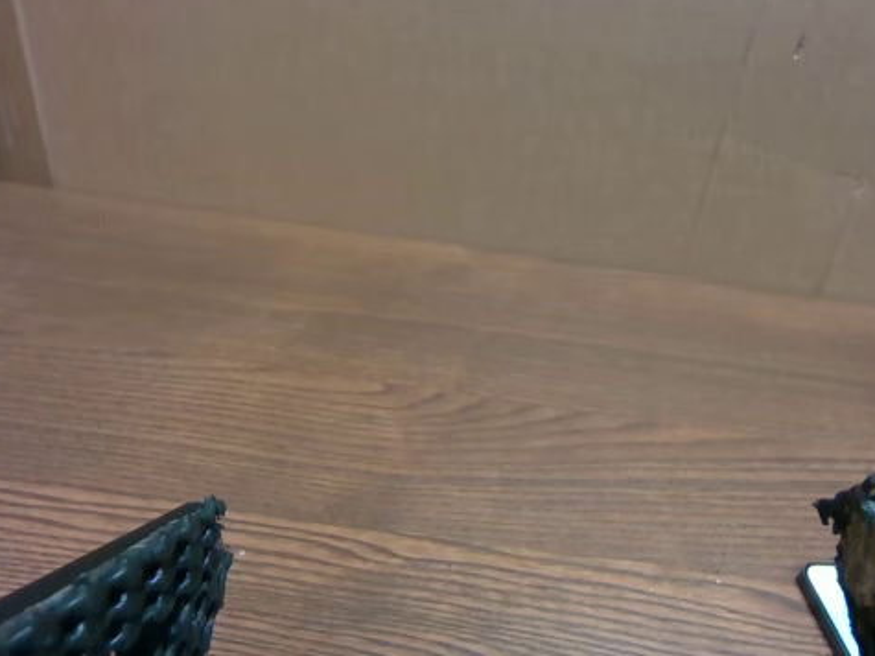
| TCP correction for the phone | Right: 16 centimetres / down: 18 centimetres. |
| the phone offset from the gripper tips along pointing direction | 15 centimetres. |
